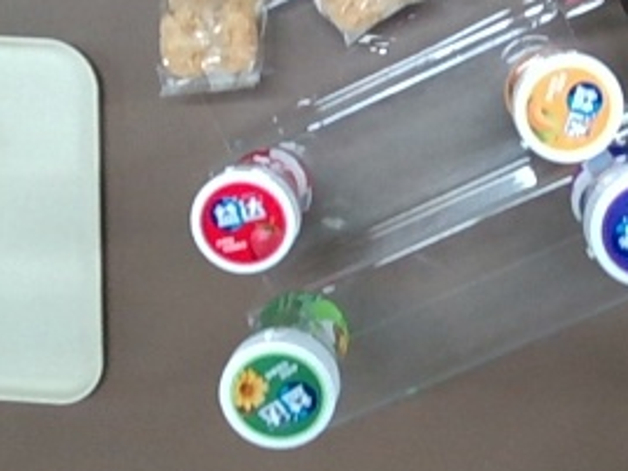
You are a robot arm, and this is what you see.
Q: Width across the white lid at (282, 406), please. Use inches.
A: 2.2 in
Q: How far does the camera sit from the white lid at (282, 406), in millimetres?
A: 422 mm
